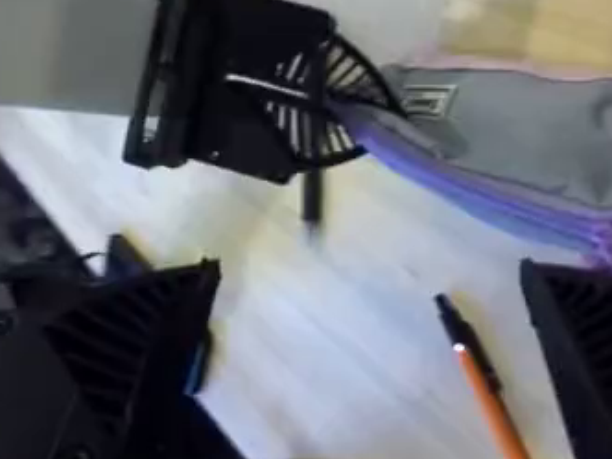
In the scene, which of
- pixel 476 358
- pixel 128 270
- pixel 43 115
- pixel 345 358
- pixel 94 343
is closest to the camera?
pixel 94 343

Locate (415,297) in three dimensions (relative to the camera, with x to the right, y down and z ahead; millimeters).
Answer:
(71, 44, 431)

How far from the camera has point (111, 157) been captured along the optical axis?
29.54 inches

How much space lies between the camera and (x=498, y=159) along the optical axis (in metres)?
0.29

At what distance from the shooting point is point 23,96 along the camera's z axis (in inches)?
11.37

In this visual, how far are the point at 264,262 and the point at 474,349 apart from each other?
21.1 centimetres

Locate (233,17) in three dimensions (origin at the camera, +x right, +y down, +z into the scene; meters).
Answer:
(-0.034, -0.101, 0.324)

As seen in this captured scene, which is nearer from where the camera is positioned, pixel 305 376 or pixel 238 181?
pixel 305 376

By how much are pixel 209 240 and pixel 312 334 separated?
15.2 cm

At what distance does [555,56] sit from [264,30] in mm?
153

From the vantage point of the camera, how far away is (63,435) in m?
0.12

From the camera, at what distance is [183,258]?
25.48 inches

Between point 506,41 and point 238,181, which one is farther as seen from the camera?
point 238,181

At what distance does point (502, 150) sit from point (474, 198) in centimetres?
2.8

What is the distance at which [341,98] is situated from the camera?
344 millimetres

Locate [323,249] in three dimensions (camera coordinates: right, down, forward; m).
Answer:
(0.014, 0.015, 0.495)

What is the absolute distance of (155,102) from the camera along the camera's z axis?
323 mm

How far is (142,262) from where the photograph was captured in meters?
0.70

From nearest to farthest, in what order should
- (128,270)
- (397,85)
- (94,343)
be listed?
(94,343), (397,85), (128,270)

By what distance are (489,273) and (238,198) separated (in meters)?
0.25

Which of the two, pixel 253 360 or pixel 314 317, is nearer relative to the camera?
pixel 314 317

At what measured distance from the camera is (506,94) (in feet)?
1.01

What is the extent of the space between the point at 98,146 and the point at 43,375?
67.7 cm
